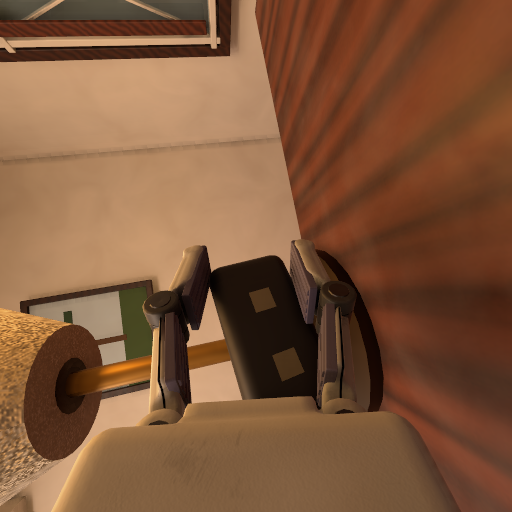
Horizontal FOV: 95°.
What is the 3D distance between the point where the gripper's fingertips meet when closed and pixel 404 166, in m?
0.11

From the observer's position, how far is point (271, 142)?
1.94m

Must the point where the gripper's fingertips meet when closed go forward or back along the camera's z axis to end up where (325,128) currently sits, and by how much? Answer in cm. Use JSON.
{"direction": "forward", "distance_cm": 8.0}

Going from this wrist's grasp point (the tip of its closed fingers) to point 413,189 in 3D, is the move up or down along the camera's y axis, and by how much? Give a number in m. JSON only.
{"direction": "up", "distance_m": 0.047}

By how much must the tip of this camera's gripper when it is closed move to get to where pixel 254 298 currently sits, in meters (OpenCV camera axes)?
(0.002, 0.015, -0.005)

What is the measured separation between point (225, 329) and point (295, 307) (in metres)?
0.04

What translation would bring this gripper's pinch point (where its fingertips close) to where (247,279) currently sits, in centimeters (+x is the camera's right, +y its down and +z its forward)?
(-0.2, 0.5, 0.1)

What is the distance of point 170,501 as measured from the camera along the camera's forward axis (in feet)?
0.13

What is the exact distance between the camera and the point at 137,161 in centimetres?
176.6

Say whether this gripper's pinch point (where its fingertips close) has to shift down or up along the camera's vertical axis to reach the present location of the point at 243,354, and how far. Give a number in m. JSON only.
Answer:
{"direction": "down", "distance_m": 0.039}

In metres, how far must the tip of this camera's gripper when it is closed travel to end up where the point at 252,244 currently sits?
1.67

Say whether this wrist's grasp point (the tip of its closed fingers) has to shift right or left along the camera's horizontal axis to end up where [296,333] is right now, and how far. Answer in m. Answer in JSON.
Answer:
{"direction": "right", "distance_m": 0.025}

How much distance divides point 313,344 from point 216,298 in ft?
0.19

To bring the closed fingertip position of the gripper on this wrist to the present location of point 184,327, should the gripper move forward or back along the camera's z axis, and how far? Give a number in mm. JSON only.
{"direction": "back", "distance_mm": 29}

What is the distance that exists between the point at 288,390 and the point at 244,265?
0.07 m

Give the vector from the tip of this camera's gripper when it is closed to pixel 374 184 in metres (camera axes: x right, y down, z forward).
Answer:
(0.087, -0.059, 0.029)

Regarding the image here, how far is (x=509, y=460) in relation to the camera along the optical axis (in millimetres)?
107

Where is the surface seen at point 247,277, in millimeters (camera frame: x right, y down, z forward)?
(-5, 13, 138)

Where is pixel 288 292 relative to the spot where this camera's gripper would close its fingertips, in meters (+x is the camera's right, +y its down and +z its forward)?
(0.022, 0.012, 0.000)

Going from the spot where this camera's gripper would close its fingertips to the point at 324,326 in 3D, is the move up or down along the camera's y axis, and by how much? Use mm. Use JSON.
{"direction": "down", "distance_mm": 18}
